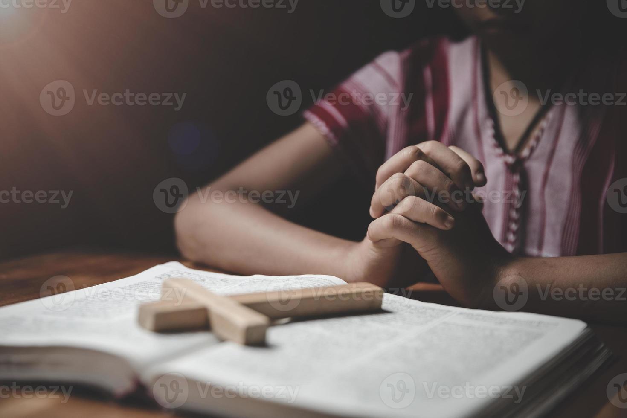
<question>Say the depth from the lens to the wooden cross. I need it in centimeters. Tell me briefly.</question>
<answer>40.5 centimeters.</answer>
